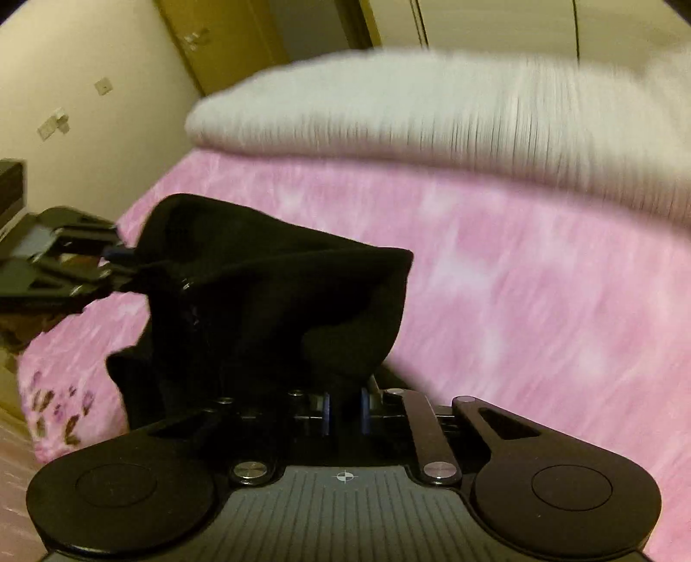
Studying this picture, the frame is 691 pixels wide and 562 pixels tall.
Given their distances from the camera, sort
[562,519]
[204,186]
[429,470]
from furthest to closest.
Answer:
[204,186], [429,470], [562,519]

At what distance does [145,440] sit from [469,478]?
0.239 ft

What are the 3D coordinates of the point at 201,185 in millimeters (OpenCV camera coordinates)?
(-291, -245, 597)

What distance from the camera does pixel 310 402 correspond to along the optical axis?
98 millimetres

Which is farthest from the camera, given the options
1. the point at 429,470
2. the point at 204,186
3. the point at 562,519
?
the point at 204,186

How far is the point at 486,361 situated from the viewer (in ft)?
0.796

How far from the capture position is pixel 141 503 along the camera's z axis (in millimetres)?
40

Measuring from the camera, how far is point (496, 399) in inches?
8.66

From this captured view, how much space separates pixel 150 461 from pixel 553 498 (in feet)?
0.268

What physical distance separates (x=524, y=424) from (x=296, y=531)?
0.064m

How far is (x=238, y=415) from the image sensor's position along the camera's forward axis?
3.29 inches

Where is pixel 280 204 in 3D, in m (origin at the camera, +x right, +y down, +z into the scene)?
(-0.086, -0.144, 0.452)

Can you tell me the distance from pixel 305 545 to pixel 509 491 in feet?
0.126

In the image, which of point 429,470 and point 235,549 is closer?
point 235,549

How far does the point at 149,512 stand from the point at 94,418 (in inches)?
15.61

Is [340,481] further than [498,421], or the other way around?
[498,421]

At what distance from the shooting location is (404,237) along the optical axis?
0.349 m

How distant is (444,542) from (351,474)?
24 mm

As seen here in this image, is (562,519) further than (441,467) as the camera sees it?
No

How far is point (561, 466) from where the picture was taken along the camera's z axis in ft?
0.160

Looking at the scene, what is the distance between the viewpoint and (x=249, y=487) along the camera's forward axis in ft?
0.170

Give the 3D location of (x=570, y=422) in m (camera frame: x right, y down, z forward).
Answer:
(0.183, 0.095, 0.186)

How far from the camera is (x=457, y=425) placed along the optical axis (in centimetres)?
7.9
